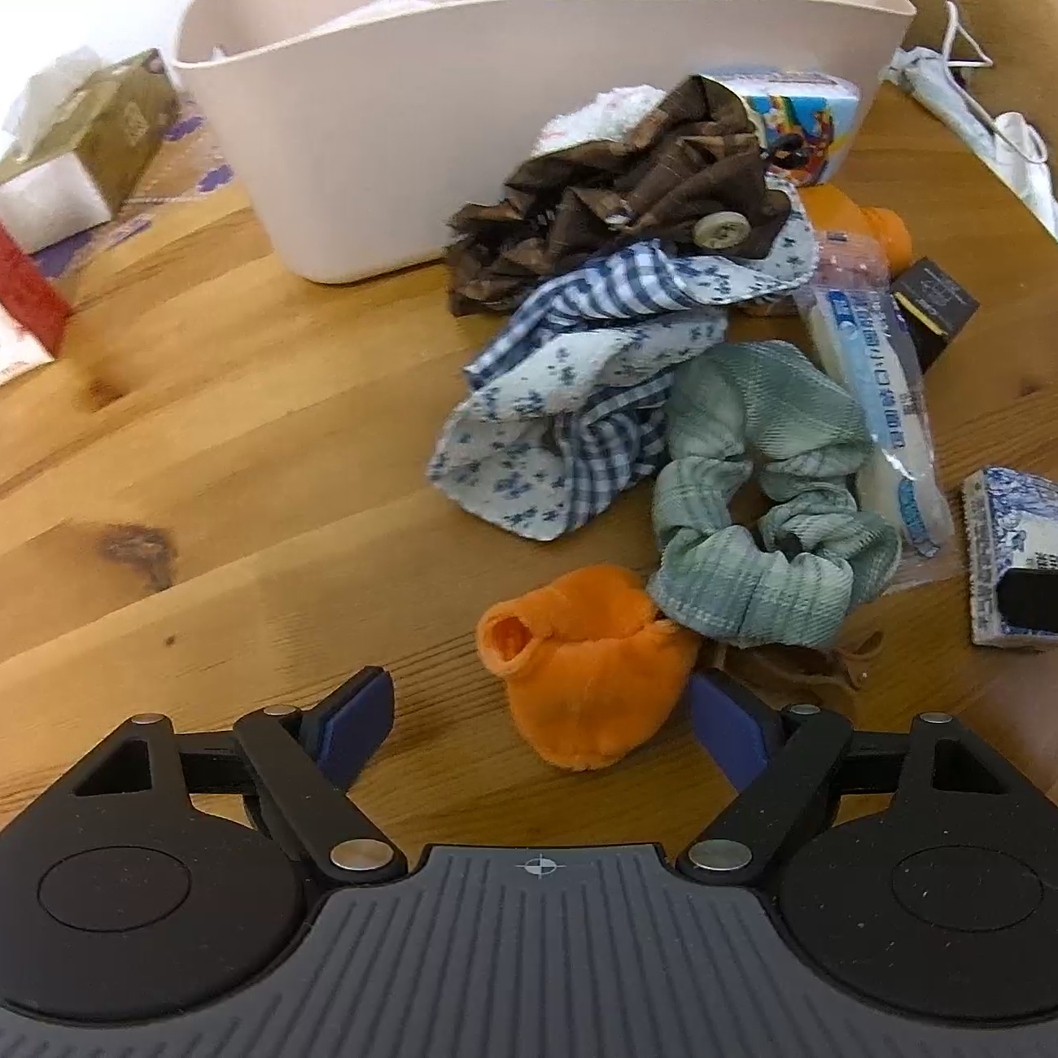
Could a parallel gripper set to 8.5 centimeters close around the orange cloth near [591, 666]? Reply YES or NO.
YES
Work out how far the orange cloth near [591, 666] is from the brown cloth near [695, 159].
12.7 centimeters
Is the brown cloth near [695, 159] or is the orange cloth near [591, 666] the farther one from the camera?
the orange cloth
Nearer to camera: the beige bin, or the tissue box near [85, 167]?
the beige bin
